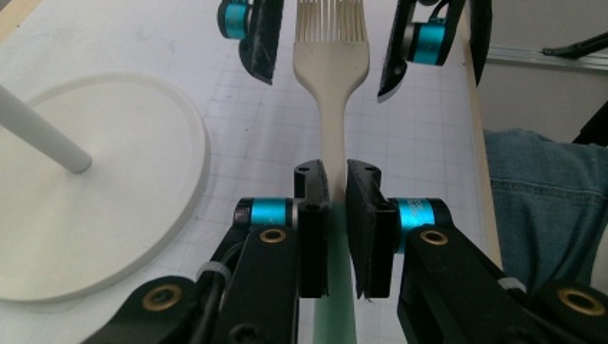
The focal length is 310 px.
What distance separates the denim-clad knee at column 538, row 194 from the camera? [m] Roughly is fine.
0.32m.

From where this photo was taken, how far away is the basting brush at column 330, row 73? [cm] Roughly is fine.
11cm.

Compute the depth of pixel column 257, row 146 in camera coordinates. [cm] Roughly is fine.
27cm.

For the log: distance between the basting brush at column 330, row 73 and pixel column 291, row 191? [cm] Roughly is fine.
15cm.

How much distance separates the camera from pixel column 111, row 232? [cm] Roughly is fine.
23cm.

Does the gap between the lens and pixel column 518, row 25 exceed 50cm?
Yes.

